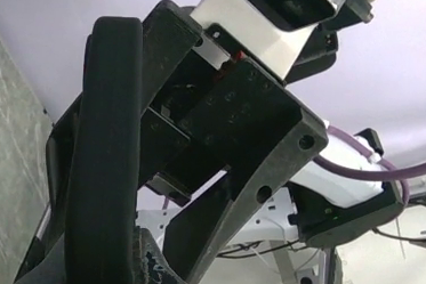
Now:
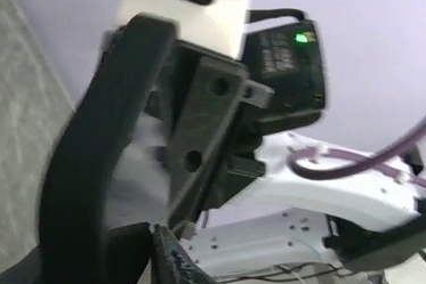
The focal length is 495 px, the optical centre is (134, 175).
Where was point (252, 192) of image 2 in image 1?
hidden
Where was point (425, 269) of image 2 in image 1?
[372, 239]
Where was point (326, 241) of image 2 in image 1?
[290, 218]
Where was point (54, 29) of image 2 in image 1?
[9, 13]
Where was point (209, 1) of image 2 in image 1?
moved
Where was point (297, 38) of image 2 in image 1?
moved
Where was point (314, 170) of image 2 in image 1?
moved
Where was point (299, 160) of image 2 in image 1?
hidden
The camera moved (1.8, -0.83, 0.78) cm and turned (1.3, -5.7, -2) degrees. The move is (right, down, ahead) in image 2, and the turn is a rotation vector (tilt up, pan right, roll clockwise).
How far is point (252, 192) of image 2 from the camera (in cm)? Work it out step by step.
In image 1: hidden, so can't triangulate
Depth by eye ~ 38.2 cm
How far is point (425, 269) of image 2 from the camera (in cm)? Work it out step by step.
In image 1: (372, 239)
Lens distortion: small
Corrected for the turn = (372, 239) rotated by (-1.3, 5.7, 2) degrees = (434, 264)
Shift in x = 434 - 425 = 9 px, too small to triangulate
Depth by eye ~ 106.8 cm
